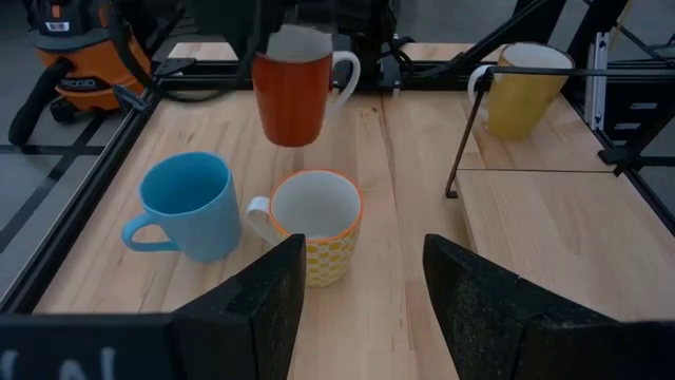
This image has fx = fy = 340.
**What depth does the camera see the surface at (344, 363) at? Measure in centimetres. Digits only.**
31.7

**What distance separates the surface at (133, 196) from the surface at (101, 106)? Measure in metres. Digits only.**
1.885

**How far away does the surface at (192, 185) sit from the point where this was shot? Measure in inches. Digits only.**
14.9

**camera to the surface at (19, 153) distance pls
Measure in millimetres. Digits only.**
1837

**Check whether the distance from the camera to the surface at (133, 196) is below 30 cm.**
No

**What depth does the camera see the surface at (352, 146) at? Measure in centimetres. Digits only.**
52.1

